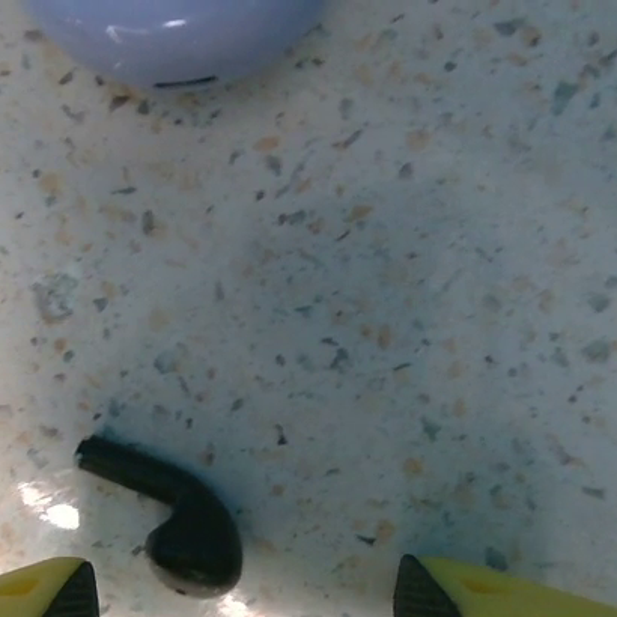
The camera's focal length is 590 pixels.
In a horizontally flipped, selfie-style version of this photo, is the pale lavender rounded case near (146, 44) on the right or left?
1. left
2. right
2
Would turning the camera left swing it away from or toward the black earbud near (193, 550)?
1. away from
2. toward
2
